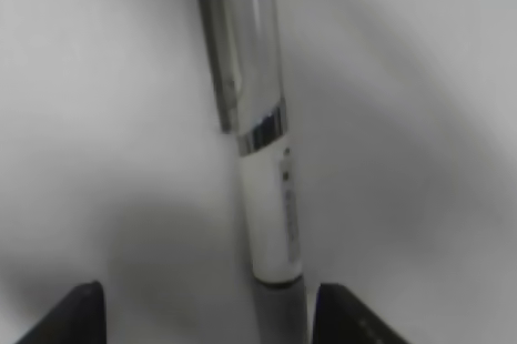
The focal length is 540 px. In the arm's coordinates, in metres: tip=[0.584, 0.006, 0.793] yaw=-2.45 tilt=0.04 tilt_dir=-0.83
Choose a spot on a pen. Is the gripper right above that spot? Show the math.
Pen: pixel (269, 220)
Where the gripper would land: (206, 291)
Error right in the picture ≈ 0.014 m
Error up in the picture ≈ 0.023 m
Picture right, in the arm's axes = (cos(yaw), sin(yaw)) = (cos(-2.45), sin(-2.45)) = (-0.770, -0.638)
Picture up, in the arm's axes = (-sin(yaw), cos(yaw)) = (0.638, -0.770)
Move = error right × picture right + error up × picture up = 0.014 × (-0.770, -0.638) + 0.023 × (0.638, -0.770) = (0.004, -0.027) m
Goal = tip + move = (0.584, 0.006) + (0.004, -0.027) = (0.588, -0.021) m
Distance to move = √(0.004² + (-0.027)²) = 0.027 m
Lined up (within 0.02 m)? 0.027 ≥ 0.02, so no
